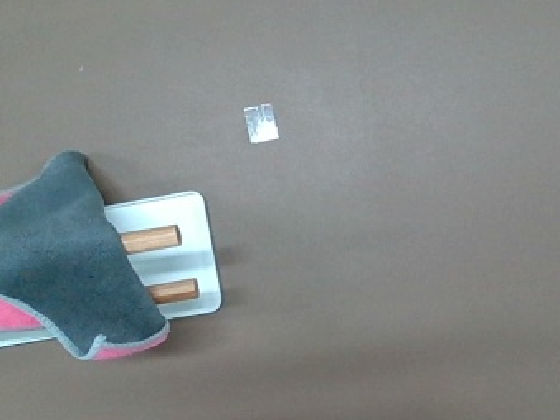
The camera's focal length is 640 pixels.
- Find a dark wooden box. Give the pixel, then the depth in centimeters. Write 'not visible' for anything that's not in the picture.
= not visible
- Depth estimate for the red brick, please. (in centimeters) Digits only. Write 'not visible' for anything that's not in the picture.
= not visible
